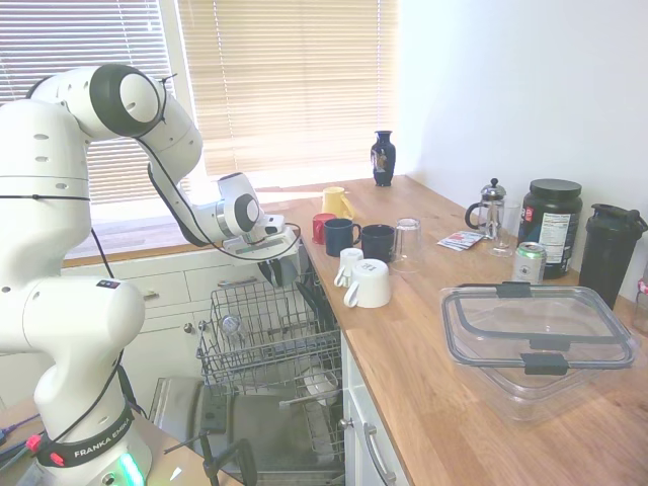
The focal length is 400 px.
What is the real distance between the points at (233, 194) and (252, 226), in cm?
8.7
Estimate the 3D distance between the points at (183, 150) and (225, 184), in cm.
23.8
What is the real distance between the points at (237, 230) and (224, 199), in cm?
7.9
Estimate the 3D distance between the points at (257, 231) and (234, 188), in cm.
13.4
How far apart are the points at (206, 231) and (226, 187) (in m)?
0.119
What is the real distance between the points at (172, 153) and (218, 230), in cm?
23.9
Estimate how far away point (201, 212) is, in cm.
93.3
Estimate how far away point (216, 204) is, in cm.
93.8
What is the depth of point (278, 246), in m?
1.077
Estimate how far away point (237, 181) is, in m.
0.976
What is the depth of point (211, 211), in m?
0.928
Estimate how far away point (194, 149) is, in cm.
74.4
